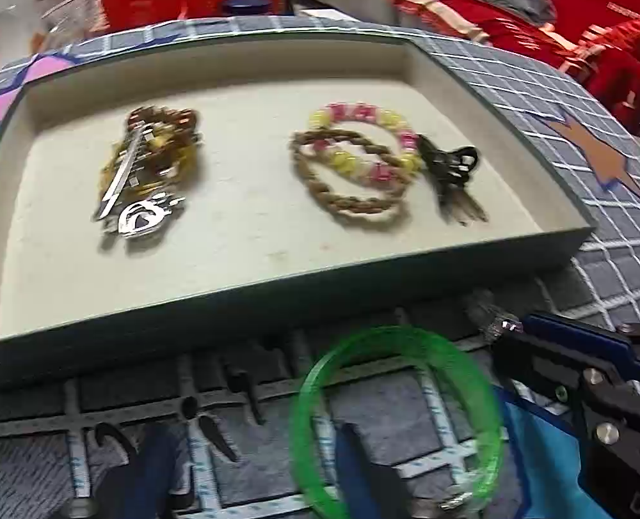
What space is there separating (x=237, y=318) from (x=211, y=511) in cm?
6.2

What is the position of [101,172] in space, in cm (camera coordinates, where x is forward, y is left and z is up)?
(18.2, 11.1, 5.0)

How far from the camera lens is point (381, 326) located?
15.0cm

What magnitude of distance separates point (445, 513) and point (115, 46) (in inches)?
16.70

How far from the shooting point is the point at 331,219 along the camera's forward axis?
17.7cm

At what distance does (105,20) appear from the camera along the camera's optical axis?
21.96 inches

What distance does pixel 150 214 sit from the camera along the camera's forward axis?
6.35 inches

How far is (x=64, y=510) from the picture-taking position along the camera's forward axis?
0.186 feet

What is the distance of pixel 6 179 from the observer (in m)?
0.16

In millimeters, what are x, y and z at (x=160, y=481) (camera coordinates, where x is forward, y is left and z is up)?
(82, 40, -56)

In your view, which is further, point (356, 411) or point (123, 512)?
point (356, 411)

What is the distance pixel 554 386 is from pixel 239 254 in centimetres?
13.0

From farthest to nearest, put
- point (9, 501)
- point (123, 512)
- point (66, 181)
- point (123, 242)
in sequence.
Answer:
point (66, 181) > point (123, 242) > point (9, 501) > point (123, 512)

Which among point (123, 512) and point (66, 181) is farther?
point (66, 181)

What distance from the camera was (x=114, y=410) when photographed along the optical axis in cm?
11.2

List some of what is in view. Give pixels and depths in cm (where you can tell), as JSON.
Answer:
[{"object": "tray", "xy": [248, 304], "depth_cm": 11.7}, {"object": "green bangle", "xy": [395, 426]}]

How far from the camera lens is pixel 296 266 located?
158 mm
